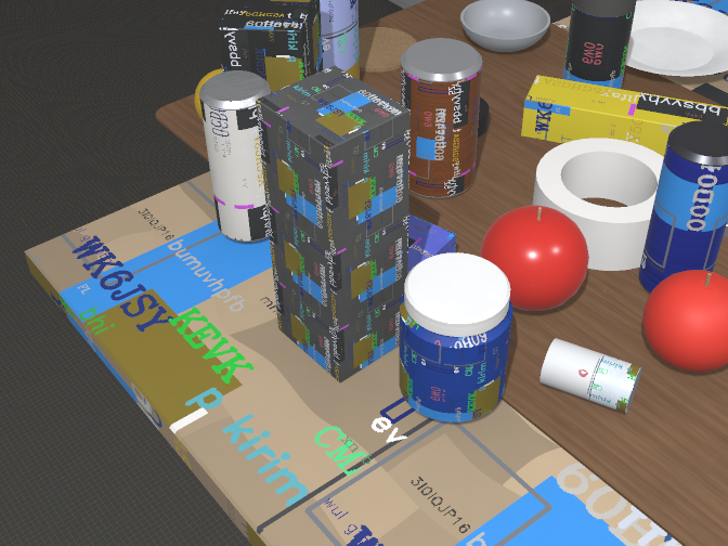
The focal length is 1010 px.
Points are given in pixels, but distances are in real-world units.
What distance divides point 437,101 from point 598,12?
207mm

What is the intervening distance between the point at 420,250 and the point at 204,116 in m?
0.19

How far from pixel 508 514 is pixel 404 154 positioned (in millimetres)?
233

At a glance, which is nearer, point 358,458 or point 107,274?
point 358,458

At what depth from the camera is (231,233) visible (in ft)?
2.69

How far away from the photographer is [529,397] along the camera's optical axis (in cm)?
69.6

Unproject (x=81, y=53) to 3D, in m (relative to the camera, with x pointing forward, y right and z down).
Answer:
(2.622, -0.734, -0.571)

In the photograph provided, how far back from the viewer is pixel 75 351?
180.7 centimetres

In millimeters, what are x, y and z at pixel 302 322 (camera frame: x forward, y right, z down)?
(714, -43, 35)

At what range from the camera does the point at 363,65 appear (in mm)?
1032

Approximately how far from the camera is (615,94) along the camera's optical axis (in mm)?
914

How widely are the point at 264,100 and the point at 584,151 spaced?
324 mm

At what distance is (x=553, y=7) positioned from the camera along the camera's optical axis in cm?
277.5

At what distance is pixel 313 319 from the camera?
0.70 meters

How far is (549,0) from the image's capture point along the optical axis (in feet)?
9.20

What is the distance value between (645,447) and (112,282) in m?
0.42

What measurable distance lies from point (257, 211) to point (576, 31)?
35.2cm

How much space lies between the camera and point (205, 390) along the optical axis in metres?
0.71

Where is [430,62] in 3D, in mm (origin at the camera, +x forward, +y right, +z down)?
(801, 53, -168)
